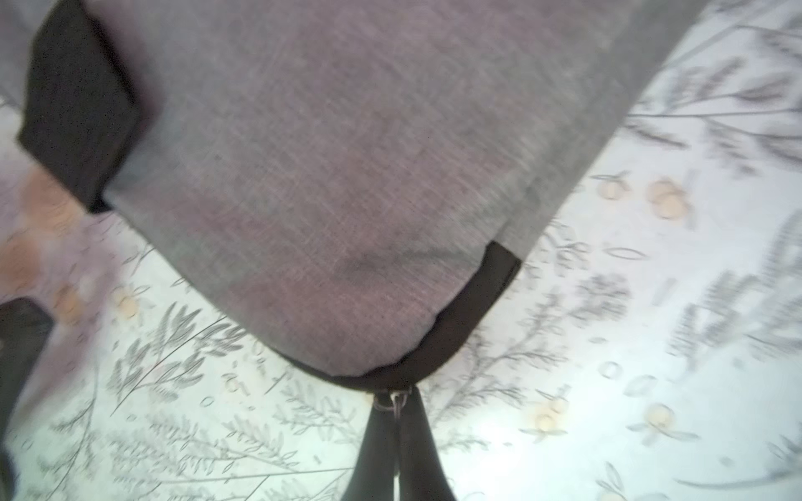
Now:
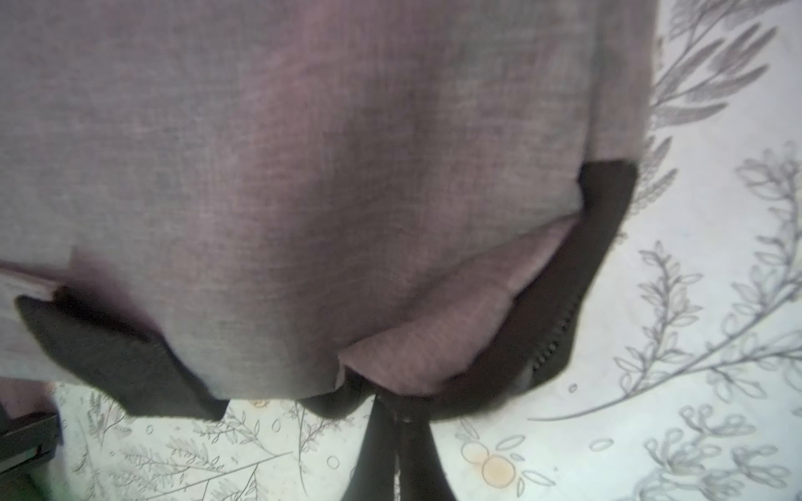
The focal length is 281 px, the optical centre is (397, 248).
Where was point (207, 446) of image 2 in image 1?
[282, 442]
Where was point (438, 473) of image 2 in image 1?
on the gripper
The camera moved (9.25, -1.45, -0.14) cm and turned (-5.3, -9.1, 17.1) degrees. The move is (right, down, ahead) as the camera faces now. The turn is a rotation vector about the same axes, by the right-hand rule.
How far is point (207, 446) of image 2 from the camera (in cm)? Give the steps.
Match in image 1: (282, 442)
Lens distortion: small, but non-square pixels can throw off triangulation
Estimated depth ≈ 14.7 cm
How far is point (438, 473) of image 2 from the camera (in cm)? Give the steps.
Match in image 1: it moves with the camera, so can't triangulate
Estimated depth ≈ 6.2 cm
